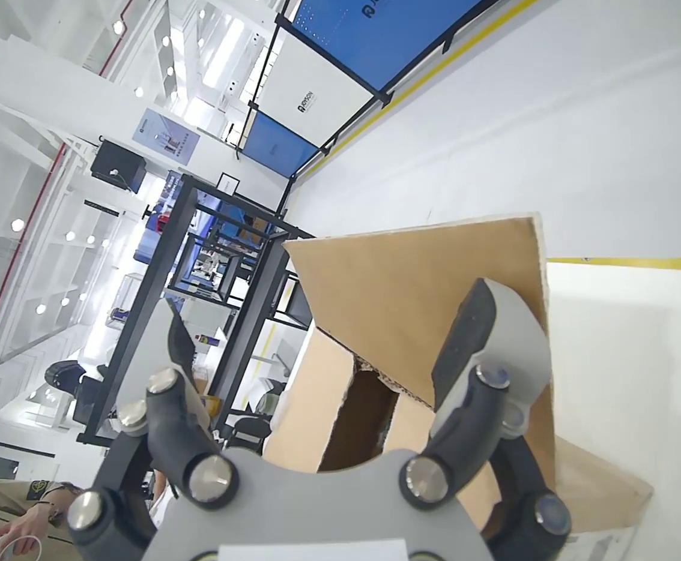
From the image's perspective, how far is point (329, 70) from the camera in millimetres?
2554

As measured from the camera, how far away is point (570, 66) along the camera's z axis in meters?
1.118

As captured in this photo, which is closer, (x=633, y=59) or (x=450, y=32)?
(x=633, y=59)

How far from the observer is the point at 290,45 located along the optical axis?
7.835ft

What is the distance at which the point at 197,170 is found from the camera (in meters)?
3.702

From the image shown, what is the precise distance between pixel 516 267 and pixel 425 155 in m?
1.998

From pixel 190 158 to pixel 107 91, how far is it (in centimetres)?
125.4

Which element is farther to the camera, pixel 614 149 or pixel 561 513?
pixel 614 149

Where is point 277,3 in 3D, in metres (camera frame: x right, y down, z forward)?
(-1.001, -4.379, 4.215)

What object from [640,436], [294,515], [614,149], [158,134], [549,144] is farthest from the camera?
[158,134]

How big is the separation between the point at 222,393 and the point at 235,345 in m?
0.184

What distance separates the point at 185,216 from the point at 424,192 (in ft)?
4.345

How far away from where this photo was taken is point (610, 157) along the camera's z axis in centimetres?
89.6

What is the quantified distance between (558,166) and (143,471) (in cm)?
138.3

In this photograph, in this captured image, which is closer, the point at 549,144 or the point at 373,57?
the point at 549,144

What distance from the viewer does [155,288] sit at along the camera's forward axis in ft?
2.848

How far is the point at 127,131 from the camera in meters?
3.425

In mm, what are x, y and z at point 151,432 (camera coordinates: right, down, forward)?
(-46, 38, 70)

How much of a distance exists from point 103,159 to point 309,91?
2747 mm

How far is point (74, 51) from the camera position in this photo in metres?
3.468

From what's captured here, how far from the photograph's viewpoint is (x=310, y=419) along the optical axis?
33.2 centimetres

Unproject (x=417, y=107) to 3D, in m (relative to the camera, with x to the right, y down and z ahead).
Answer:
(0.592, -1.307, 2.154)

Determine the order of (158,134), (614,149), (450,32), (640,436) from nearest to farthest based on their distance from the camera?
(640,436)
(614,149)
(450,32)
(158,134)
